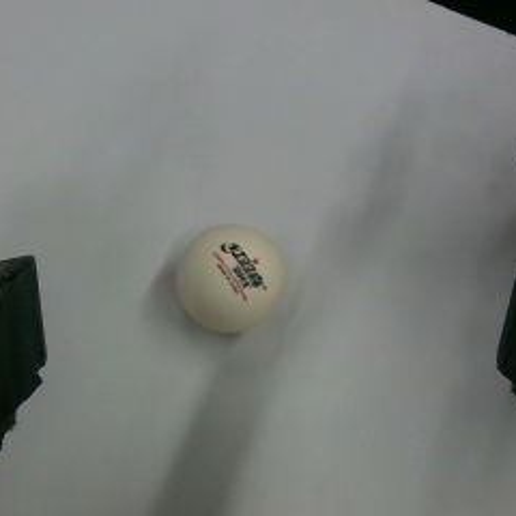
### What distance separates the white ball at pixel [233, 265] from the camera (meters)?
0.16 meters

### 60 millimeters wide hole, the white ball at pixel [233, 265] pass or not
yes

